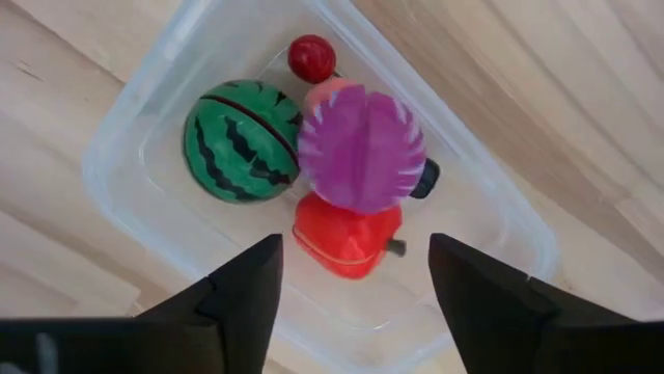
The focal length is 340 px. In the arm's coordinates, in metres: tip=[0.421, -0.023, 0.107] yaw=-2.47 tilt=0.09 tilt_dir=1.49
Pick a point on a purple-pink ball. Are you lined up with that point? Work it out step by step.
Purple-pink ball: at (361, 148)
Where the gripper would land: (360, 196)
Gap right in the image ≈ -0.001 m
Gap up in the image ≈ 0.021 m
Image right, in the arm's axes = (cos(yaw), sin(yaw)) = (cos(-2.47), sin(-2.47)) = (-0.783, -0.622)
Image up, in the arm's axes = (-sin(yaw), cos(yaw)) = (0.622, -0.783)
Move = gap right × image right + gap up × image up = -0.001 × (-0.783, -0.622) + 0.021 × (0.622, -0.783) = (0.014, -0.016) m
New position = tip + move = (0.421, -0.023) + (0.014, -0.016) = (0.435, -0.039) m
Distance to move = √(0.014² + (-0.016)²) = 0.021 m
Lined up (within 0.02 m)? 0.021 ≥ 0.02, so no
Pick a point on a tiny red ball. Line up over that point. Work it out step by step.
Tiny red ball: at (311, 57)
Where the gripper would land: (360, 196)
Gap right in the image ≈ -0.027 m
Gap up in the image ≈ 0.052 m
Image right, in the arm's axes = (cos(yaw), sin(yaw)) = (cos(-2.47), sin(-2.47)) = (-0.783, -0.622)
Image up, in the arm's axes = (-sin(yaw), cos(yaw)) = (0.622, -0.783)
Move = gap right × image right + gap up × image up = -0.027 × (-0.783, -0.622) + 0.052 × (0.622, -0.783) = (0.053, -0.024) m
New position = tip + move = (0.421, -0.023) + (0.053, -0.024) = (0.474, -0.047) m
Distance to move = √(0.053² + (-0.024)²) = 0.058 m
Lined up before moving (within 0.02 m)? 0.058 ≥ 0.02, so no
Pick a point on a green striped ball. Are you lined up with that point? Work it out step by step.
Green striped ball: at (239, 140)
Where the gripper would land: (360, 196)
Gap right in the image ≈ -0.053 m
Gap up in the image ≈ 0.022 m
Image right, in the arm's axes = (cos(yaw), sin(yaw)) = (cos(-2.47), sin(-2.47)) = (-0.783, -0.622)
Image up, in the arm's axes = (-sin(yaw), cos(yaw)) = (0.622, -0.783)
Move = gap right × image right + gap up × image up = -0.053 × (-0.783, -0.622) + 0.022 × (0.622, -0.783) = (0.055, 0.016) m
New position = tip + move = (0.421, -0.023) + (0.055, 0.016) = (0.476, -0.007) m
Distance to move = √(0.055² + 0.016²) = 0.057 m
Lined up (within 0.02 m)? 0.057 ≥ 0.02, so no
